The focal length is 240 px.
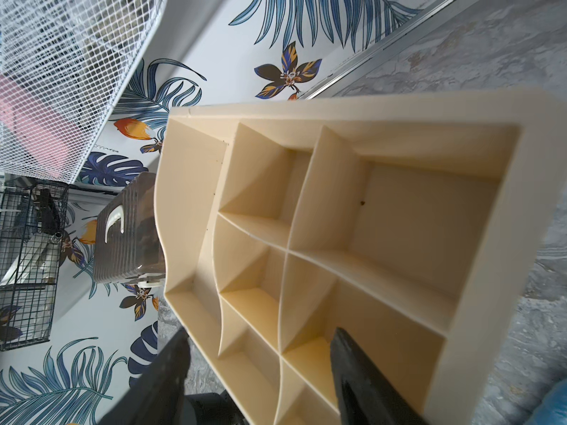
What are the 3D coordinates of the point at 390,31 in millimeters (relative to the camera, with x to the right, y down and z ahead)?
(164, -262, 380)

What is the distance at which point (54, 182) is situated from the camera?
1.900 feet

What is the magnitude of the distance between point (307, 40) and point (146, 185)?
14.15 inches

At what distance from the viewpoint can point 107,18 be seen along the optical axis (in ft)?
0.54

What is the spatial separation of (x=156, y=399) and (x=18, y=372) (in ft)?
2.72

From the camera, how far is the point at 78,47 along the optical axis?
0.629 feet

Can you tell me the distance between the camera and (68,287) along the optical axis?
636 mm

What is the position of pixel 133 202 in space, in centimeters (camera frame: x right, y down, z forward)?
(-28.1, -1.9, 42.0)

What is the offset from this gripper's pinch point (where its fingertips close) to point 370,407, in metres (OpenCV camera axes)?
(0.031, 0.000, -0.028)

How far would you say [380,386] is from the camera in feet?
0.23

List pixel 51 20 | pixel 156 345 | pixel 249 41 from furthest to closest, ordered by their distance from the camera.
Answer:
pixel 156 345
pixel 249 41
pixel 51 20

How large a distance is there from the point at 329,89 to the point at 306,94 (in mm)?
53

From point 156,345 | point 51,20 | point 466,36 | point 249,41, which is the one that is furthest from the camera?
point 156,345

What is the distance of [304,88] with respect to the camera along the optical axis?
1.536 feet

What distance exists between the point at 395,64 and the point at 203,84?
316 mm

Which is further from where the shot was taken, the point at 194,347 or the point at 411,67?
the point at 194,347

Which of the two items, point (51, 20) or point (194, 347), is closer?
point (51, 20)

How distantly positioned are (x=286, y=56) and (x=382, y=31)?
0.15 m

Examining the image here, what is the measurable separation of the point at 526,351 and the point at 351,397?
11.21 inches

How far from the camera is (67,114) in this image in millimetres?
252

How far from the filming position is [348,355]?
81 mm

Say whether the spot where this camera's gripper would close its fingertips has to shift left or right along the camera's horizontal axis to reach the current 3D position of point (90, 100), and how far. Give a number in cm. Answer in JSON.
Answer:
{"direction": "left", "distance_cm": 19.3}

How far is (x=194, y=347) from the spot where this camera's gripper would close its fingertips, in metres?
0.61

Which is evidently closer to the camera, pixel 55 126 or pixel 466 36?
pixel 55 126

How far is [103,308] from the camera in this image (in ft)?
2.26

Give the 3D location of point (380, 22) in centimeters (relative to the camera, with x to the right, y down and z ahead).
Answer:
(14.5, -26.8, 36.9)

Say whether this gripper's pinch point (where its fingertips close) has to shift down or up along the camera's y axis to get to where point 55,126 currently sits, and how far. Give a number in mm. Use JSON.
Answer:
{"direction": "up", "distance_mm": 150}
